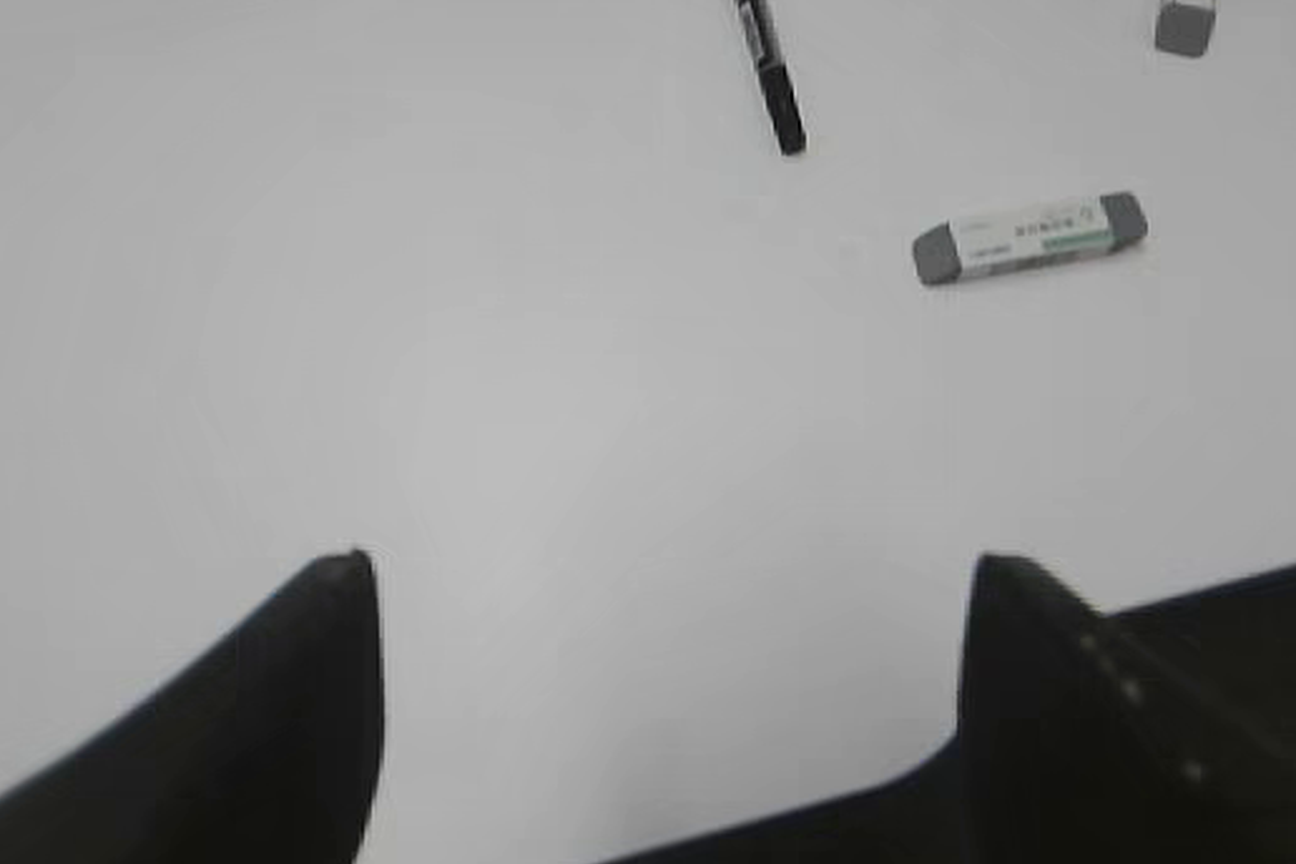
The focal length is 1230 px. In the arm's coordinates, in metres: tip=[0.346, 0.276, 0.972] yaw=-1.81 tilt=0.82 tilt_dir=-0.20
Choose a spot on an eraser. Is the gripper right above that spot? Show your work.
Eraser: pixel (1031, 237)
Going straight down, the gripper lands at: (679, 822)
Gap right in the picture ≈ 0.100 m
Gap up in the picture ≈ 0.155 m
Picture right, in the arm's axes = (cos(yaw), sin(yaw)) = (cos(-1.81), sin(-1.81)) = (-0.237, -0.972)
Picture up, in the arm's axes = (-sin(yaw), cos(yaw)) = (0.972, -0.237)
Move = gap right × picture right + gap up × picture up = 0.100 × (-0.237, -0.972) + 0.155 × (0.972, -0.237) = (0.127, -0.134) m
Target = tip + move = (0.346, 0.276) + (0.127, -0.134) = (0.473, 0.142) m
Distance to move = √(0.127² + (-0.134)²) = 0.185 m
Lined up (within 0.02 m)? 0.185 ≥ 0.02, so no
